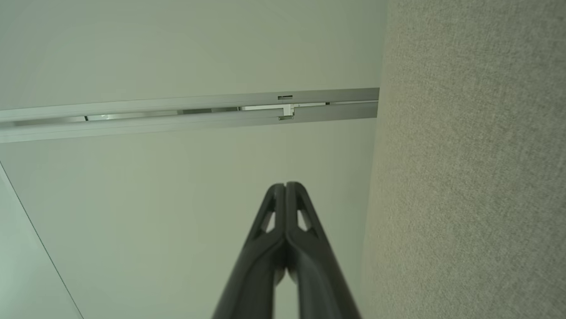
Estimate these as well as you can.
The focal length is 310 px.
the point at (548,220) depth (from camera) - 14.6 centimeters.
distance camera to the point at (128,50) - 61.9 centimeters.
est. distance the point at (128,50) to the point at (470,307) - 68.8 centimeters.
